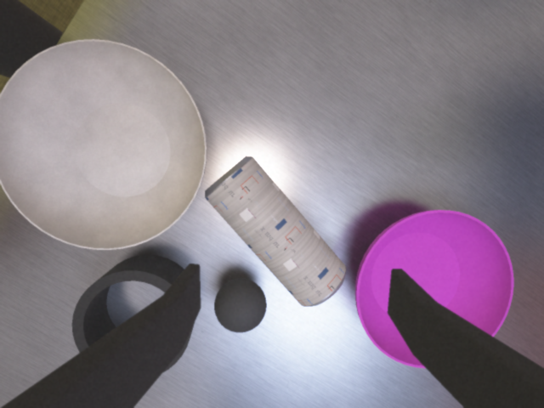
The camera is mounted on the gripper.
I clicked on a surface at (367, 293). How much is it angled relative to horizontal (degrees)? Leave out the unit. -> 42
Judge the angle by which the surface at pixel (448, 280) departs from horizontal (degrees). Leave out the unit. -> 0
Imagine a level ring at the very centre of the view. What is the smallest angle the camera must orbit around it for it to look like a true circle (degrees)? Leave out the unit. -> 8
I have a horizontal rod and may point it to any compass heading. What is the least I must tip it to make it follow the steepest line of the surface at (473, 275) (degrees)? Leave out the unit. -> 43
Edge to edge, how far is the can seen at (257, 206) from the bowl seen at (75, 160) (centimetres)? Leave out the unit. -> 0.6
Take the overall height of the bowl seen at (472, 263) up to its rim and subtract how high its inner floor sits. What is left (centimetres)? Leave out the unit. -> 3.6
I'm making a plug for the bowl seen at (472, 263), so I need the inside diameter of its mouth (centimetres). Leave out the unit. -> 14.0
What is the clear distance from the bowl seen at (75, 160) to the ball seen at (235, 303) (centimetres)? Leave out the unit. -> 7.2
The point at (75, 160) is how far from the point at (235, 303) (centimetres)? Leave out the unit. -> 18.6
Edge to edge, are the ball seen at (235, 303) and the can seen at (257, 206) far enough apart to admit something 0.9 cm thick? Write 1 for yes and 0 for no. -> 1
